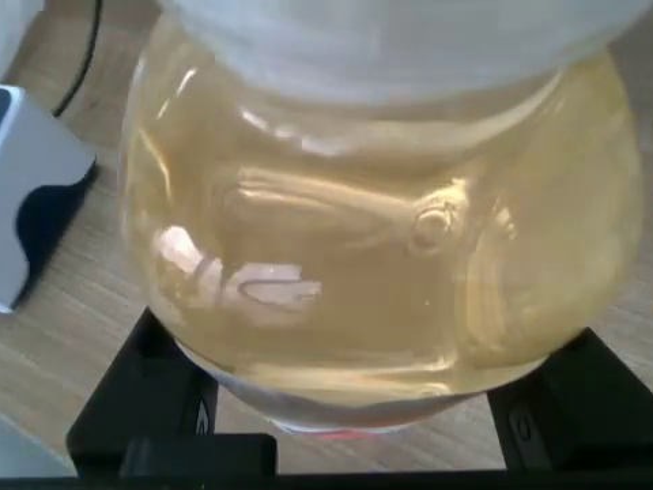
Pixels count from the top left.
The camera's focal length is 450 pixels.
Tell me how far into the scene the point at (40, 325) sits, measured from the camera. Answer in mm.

254 millimetres

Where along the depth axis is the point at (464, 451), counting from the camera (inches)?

7.6 inches

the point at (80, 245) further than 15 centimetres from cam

yes

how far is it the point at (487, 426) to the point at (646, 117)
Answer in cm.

20.2 centimetres

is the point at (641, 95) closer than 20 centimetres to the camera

no

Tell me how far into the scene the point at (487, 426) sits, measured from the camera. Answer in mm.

198 millimetres

